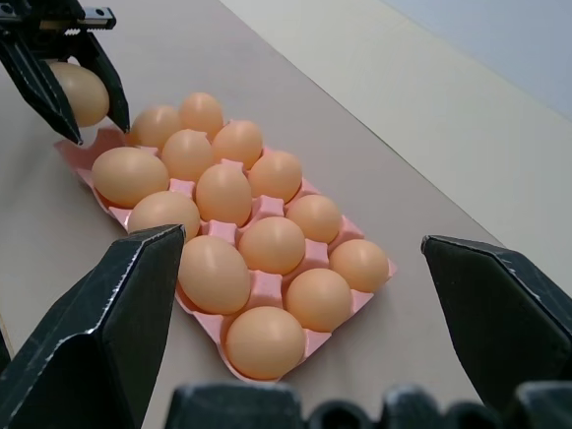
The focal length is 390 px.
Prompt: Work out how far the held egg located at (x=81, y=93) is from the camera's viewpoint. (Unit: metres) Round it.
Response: 0.25

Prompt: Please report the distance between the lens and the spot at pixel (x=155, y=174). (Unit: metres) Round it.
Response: 0.26

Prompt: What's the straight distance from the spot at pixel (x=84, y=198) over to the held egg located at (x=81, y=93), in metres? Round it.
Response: 0.08

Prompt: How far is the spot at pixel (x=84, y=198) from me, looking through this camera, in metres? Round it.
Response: 0.29

